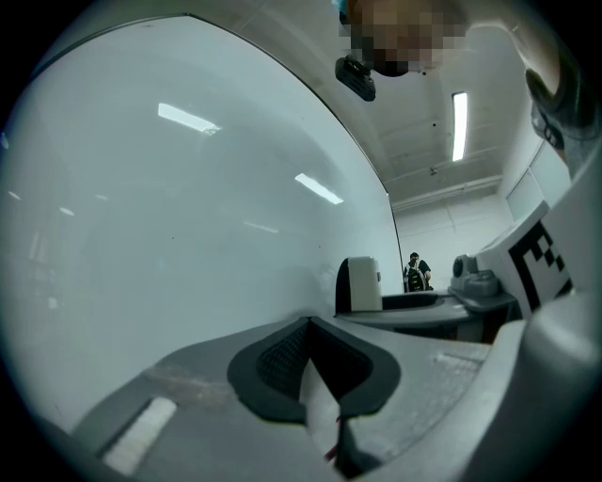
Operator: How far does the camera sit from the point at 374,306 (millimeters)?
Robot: 120mm
